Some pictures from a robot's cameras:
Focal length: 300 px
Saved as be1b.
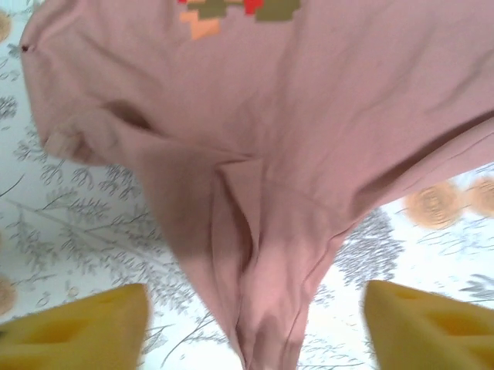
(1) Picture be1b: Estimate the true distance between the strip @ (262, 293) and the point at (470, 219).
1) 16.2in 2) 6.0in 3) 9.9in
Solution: 2) 6.0in
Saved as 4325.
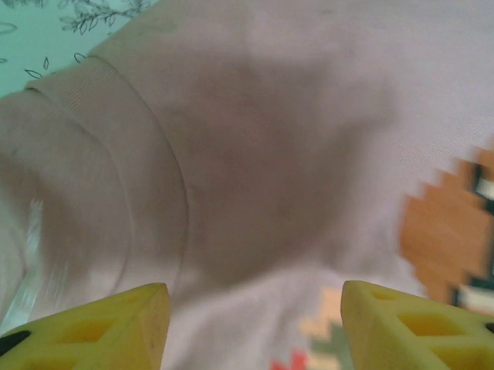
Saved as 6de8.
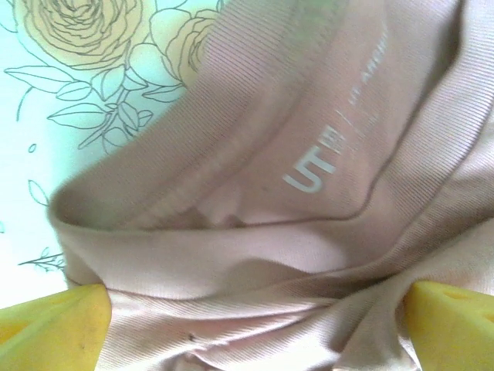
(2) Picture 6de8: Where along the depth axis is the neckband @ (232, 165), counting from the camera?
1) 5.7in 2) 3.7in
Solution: 2) 3.7in
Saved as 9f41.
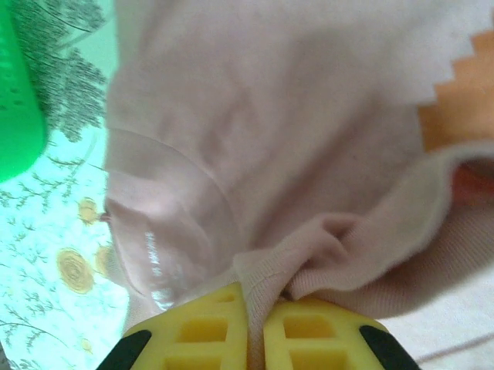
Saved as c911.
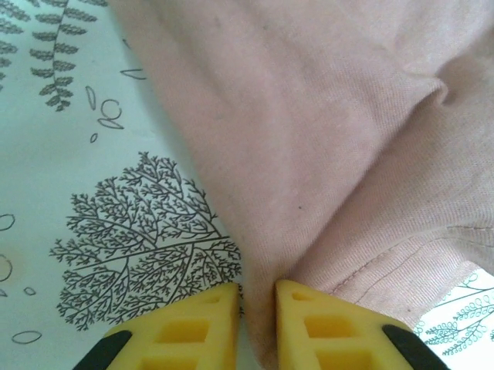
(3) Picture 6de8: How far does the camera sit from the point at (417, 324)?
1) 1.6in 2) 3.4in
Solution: 2) 3.4in
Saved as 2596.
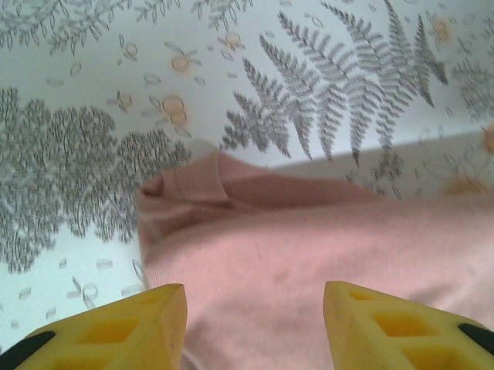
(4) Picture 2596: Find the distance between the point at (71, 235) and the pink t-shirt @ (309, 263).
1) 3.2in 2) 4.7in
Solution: 2) 4.7in
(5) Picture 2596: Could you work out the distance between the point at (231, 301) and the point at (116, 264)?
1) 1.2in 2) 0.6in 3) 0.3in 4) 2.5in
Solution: 4) 2.5in
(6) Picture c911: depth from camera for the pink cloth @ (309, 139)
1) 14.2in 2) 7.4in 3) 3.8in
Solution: 3) 3.8in
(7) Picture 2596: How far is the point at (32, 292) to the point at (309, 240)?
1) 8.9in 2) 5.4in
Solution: 2) 5.4in
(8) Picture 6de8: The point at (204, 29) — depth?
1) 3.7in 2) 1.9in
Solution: 1) 3.7in
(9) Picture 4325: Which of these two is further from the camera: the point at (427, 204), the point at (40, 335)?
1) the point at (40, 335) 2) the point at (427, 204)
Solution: 2) the point at (427, 204)
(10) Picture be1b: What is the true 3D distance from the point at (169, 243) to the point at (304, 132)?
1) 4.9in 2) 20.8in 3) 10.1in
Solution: 1) 4.9in
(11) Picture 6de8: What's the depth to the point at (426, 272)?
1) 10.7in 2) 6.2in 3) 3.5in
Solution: 3) 3.5in
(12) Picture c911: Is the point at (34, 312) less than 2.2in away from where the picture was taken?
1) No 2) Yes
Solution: 1) No
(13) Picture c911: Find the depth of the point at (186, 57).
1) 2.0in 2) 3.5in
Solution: 2) 3.5in
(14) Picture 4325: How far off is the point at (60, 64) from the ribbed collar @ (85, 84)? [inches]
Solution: 0.6in.
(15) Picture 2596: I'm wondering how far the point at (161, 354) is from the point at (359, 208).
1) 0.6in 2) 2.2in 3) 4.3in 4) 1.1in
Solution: 3) 4.3in
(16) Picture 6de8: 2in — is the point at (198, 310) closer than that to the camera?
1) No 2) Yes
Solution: 1) No
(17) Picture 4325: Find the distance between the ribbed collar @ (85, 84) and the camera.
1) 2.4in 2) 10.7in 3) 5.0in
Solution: 3) 5.0in
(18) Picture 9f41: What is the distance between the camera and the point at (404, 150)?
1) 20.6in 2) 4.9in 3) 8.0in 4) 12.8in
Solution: 2) 4.9in
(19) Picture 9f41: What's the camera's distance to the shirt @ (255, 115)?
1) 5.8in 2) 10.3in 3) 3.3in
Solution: 1) 5.8in
